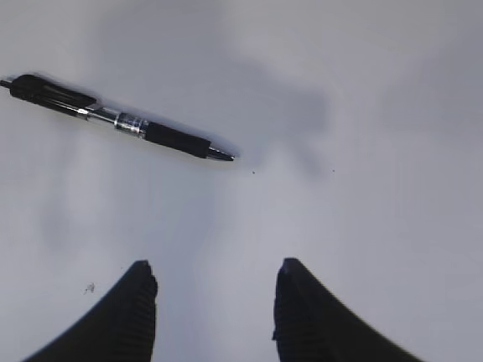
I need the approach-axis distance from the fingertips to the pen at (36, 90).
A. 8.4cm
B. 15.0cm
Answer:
B
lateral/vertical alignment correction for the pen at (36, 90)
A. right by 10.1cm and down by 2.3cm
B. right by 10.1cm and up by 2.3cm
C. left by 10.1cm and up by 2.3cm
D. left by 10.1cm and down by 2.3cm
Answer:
C
